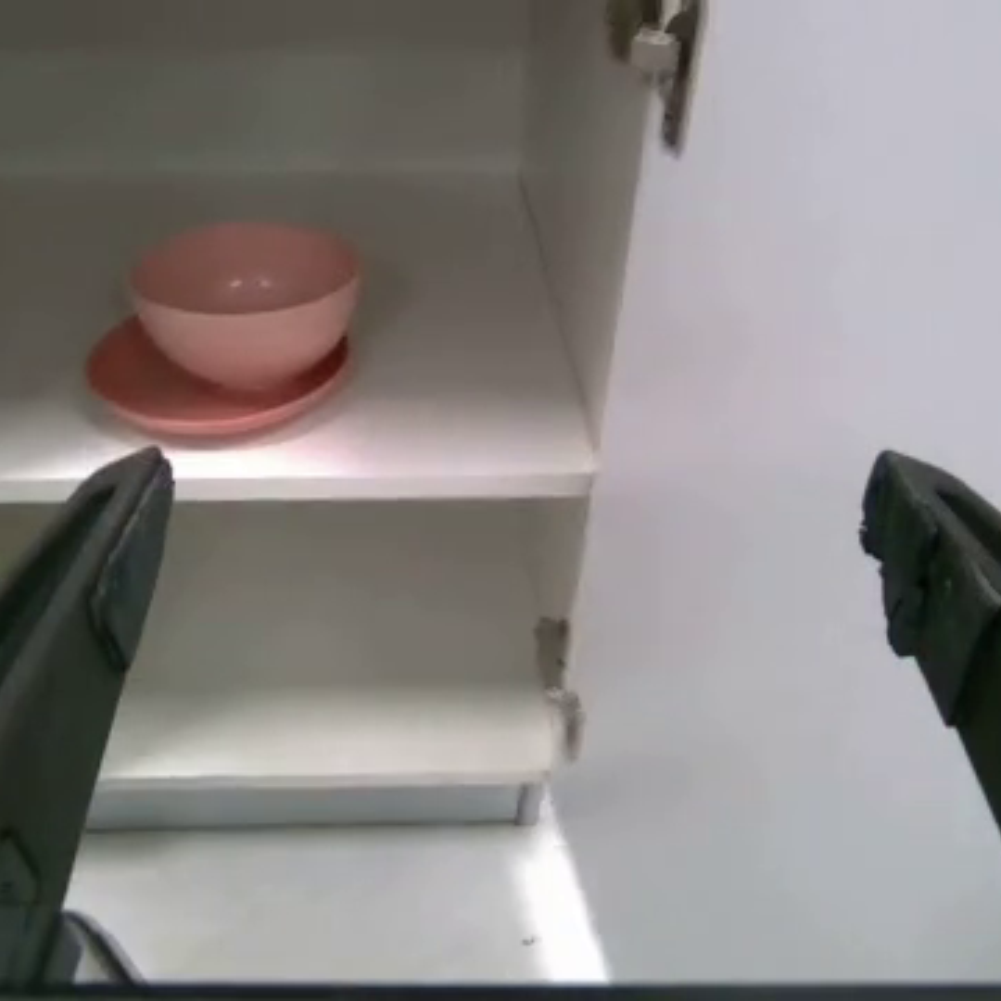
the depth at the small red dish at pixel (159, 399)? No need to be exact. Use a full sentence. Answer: In this image, the depth of the small red dish at pixel (159, 399) is roughly 54 cm.
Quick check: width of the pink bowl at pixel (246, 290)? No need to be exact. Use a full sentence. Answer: The breadth of the pink bowl at pixel (246, 290) is about 12 cm.
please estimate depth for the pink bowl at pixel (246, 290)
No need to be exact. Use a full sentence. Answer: The pink bowl at pixel (246, 290) sits 61 cm from the camera.
